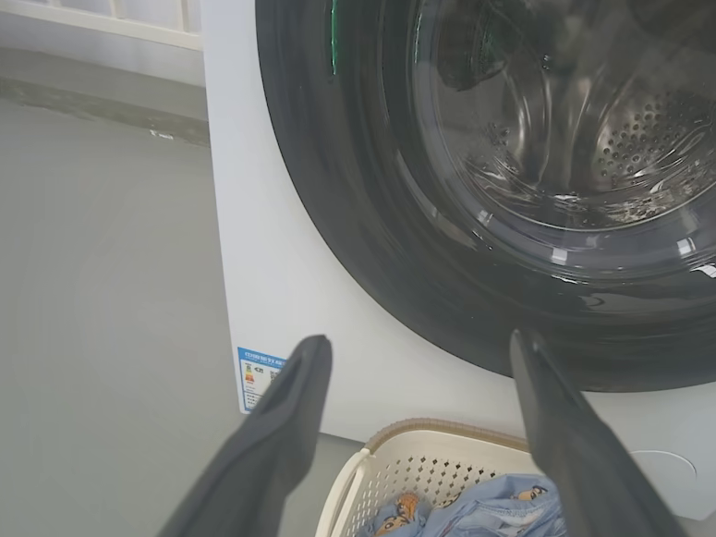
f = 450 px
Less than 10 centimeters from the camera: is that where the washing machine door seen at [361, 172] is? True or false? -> false
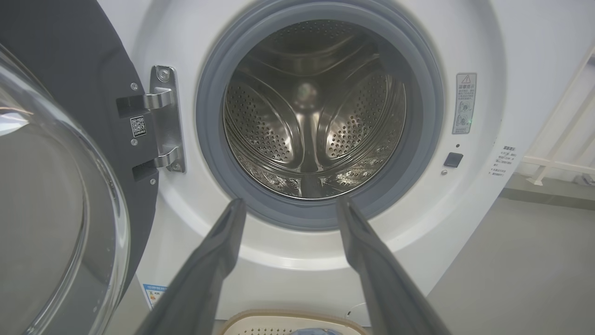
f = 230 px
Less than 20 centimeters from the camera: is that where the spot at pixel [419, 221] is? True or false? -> false
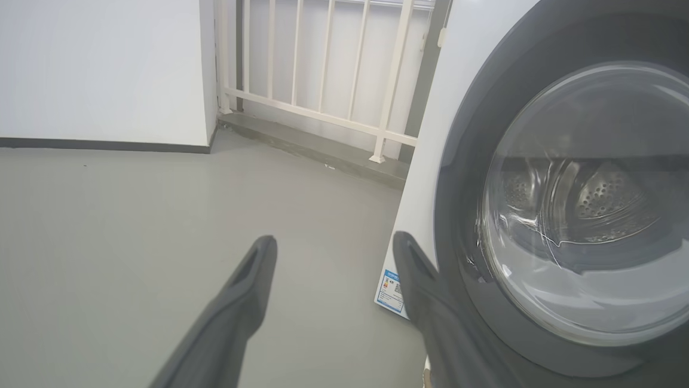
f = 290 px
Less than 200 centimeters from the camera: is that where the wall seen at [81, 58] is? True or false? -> true
